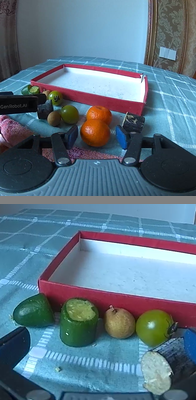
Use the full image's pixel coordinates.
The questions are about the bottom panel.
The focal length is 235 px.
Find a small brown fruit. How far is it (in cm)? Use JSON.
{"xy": [118, 324], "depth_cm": 20.2}
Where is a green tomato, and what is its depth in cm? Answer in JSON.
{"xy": [155, 326], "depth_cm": 19.0}
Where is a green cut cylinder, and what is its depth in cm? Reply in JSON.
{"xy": [79, 325], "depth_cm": 18.7}
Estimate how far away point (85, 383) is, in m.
0.160
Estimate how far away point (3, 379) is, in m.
0.066
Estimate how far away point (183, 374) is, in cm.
14.8
